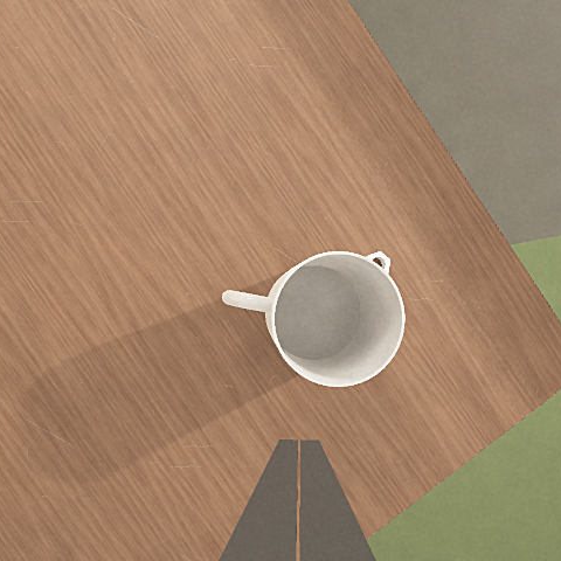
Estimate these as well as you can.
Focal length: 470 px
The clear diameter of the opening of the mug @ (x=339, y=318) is 8cm.
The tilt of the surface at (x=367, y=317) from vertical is 1°.
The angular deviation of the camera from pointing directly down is 5°.
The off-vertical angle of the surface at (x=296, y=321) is 90°.
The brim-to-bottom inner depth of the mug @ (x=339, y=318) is 10cm.
